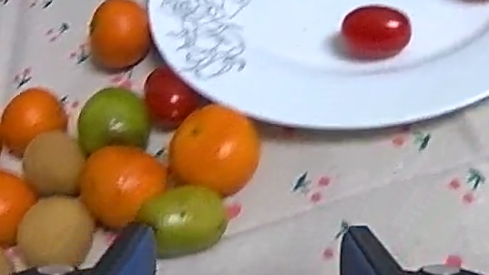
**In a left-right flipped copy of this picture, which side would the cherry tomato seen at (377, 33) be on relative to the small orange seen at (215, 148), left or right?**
Left

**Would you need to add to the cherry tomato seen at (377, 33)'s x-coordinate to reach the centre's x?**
No

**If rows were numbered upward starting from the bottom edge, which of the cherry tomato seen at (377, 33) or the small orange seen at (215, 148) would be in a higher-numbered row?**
The cherry tomato

